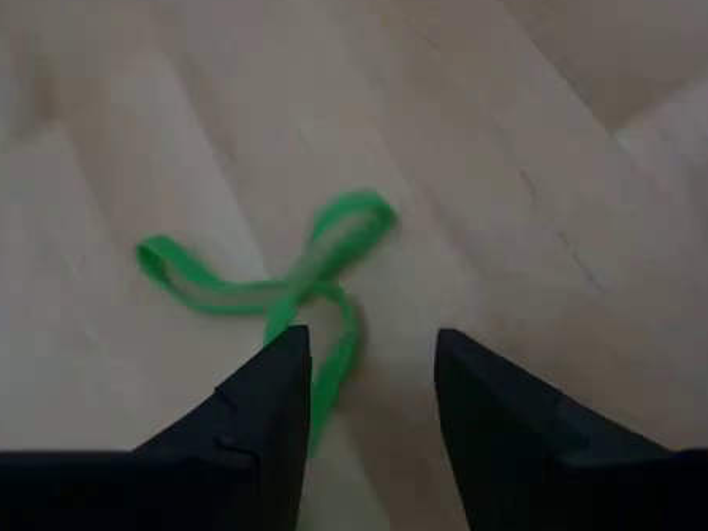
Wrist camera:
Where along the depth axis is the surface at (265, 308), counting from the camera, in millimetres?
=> 134
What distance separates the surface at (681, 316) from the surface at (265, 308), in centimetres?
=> 9.3
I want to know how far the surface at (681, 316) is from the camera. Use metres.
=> 0.109
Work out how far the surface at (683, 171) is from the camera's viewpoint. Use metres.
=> 0.114
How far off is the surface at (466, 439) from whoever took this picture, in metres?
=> 0.087
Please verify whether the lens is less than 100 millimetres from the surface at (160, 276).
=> nope
